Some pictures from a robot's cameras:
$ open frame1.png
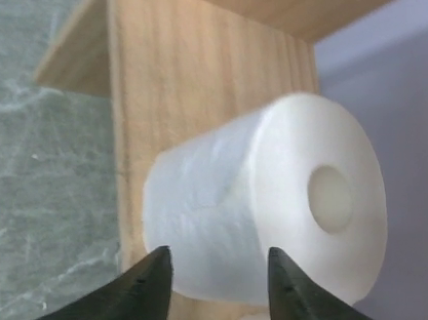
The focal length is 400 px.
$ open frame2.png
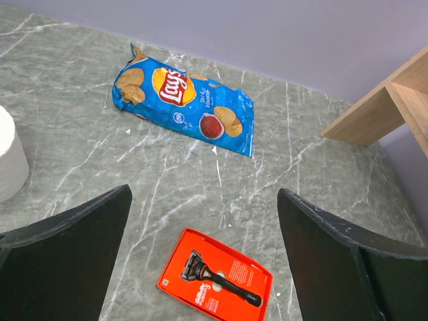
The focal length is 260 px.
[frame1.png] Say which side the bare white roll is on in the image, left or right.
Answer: right
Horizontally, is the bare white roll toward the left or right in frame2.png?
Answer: left
